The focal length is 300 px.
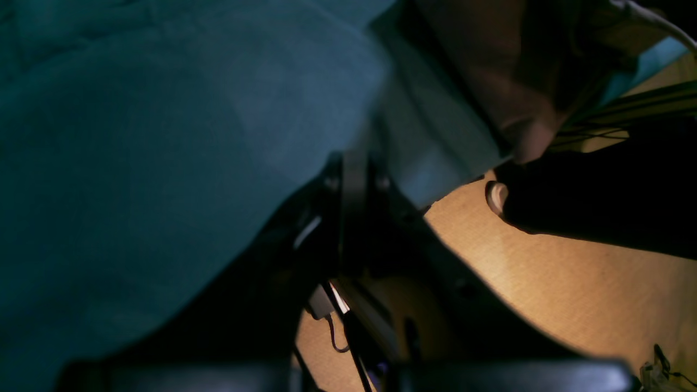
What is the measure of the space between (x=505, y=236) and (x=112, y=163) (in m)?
1.177

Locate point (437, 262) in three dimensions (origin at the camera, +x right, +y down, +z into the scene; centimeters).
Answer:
(1.9, 1.5, 6.9)

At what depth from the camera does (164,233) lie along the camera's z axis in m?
0.167

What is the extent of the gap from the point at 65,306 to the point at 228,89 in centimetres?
14.8

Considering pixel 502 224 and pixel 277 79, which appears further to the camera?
pixel 502 224

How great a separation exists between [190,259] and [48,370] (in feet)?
0.299

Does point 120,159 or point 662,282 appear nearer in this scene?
point 120,159

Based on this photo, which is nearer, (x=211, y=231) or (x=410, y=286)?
(x=410, y=286)

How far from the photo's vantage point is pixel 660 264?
52.27 inches

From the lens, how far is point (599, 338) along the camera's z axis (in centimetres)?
122.8

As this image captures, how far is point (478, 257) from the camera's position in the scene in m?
1.077

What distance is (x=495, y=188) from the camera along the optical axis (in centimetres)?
108.8

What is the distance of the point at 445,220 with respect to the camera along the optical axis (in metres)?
1.042

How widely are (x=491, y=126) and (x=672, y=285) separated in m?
1.849

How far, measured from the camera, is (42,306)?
0.502 feet

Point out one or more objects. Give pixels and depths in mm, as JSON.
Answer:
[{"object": "T-shirt", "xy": [490, 81], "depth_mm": 194}]

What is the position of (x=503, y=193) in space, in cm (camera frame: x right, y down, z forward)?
(56.3, -2.1, 111.1)

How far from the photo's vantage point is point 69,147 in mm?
155
